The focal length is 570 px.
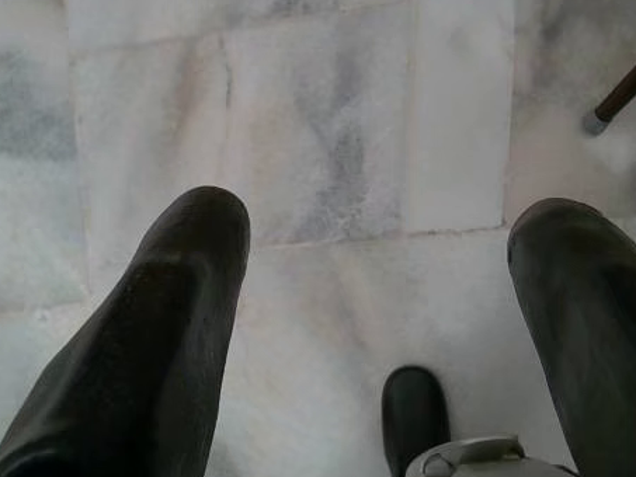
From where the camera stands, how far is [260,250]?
66.3 cm

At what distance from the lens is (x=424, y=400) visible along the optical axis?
1.954 feet

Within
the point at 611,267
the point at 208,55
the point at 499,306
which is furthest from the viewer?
the point at 208,55

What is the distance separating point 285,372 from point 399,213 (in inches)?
8.64

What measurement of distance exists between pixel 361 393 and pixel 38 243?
0.43 meters

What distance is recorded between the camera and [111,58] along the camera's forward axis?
716mm

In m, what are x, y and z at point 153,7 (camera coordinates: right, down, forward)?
(-0.209, -0.295, 0.713)

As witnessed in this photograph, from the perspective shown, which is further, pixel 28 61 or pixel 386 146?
pixel 28 61

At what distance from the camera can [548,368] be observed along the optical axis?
0.282ft

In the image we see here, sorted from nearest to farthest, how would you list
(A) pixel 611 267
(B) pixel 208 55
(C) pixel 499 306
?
(A) pixel 611 267
(C) pixel 499 306
(B) pixel 208 55

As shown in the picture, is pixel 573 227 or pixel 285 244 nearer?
pixel 573 227

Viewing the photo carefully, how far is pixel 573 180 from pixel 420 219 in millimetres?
176

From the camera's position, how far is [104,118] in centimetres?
71.0

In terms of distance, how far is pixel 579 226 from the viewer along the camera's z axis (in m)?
0.09

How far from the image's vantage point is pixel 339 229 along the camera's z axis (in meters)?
0.65

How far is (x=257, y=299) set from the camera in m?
0.66

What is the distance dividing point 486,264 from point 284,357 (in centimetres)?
24.8

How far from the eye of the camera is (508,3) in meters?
0.64

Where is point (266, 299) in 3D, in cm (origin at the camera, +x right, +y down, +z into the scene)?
(-5.9, 6.8, 65.8)

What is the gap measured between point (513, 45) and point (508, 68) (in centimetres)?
2.8

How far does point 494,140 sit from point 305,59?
0.24 meters

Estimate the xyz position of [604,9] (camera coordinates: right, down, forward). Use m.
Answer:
(0.334, -0.267, 0.628)

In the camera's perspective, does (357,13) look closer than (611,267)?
No
